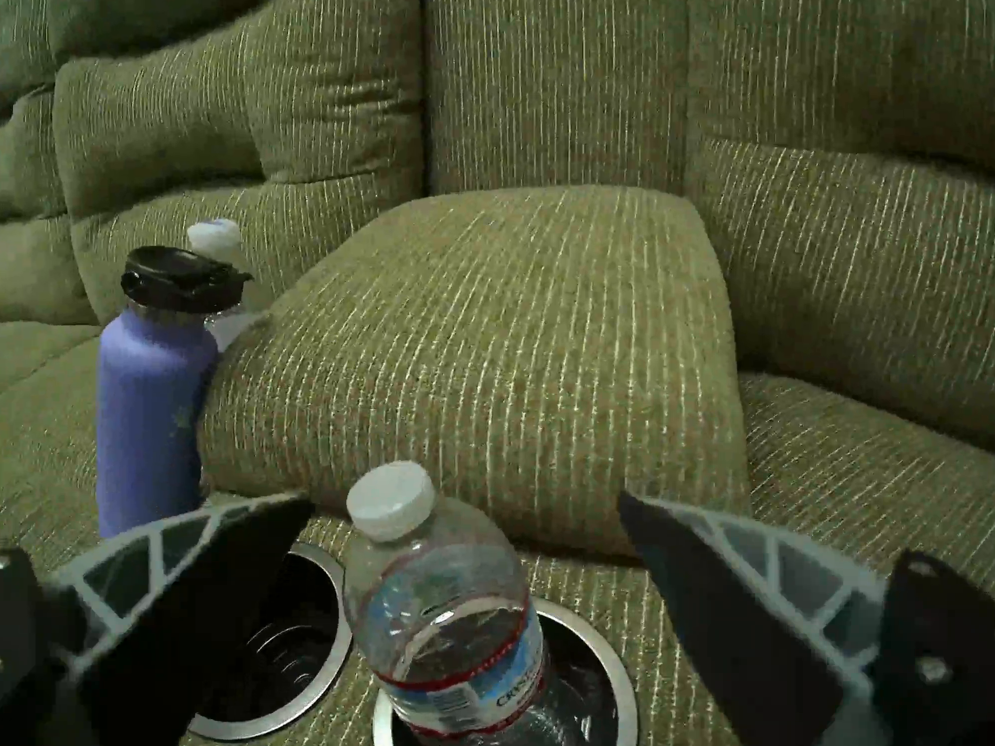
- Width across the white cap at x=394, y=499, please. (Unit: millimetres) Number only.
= 26
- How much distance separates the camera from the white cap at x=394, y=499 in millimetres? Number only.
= 143
